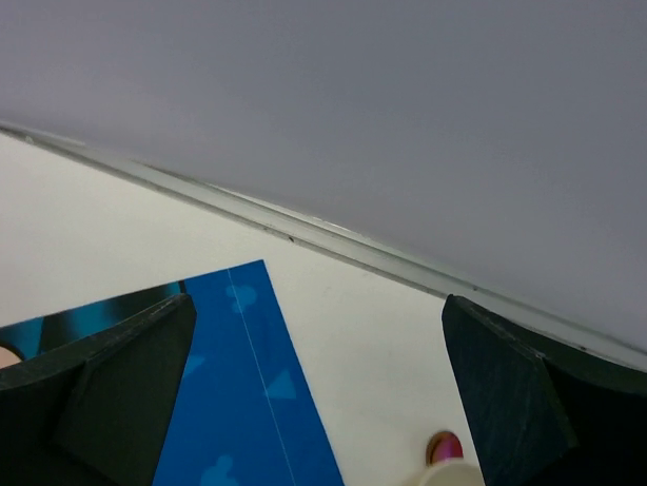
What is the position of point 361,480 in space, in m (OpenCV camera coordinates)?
(0.036, 0.223, 0.387)

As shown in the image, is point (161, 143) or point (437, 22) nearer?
point (437, 22)

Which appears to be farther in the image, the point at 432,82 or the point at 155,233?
the point at 155,233

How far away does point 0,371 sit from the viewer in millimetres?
79

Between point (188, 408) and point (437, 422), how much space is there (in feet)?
0.83

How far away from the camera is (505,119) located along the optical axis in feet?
1.12

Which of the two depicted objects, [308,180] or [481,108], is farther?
[308,180]

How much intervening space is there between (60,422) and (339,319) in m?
0.41

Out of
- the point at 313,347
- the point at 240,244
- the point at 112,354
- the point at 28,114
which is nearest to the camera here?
the point at 112,354

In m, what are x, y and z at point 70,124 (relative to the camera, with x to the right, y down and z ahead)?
(-0.339, -0.158, 0.545)

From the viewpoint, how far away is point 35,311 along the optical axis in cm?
43.1

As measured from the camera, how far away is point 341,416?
417 millimetres

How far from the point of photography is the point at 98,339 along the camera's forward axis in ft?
0.32

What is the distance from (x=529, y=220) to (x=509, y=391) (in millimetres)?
370

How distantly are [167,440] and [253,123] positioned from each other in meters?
0.32

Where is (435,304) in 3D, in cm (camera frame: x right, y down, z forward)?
(13.6, 7.4, 50.5)

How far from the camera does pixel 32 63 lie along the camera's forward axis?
1.550ft

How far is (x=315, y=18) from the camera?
0.33 meters

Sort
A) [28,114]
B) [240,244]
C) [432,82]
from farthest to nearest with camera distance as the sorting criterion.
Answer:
[28,114], [240,244], [432,82]

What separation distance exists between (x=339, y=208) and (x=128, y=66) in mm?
278

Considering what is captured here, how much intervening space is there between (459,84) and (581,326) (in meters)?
0.37

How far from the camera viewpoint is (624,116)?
309 millimetres

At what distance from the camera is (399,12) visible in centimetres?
30.2
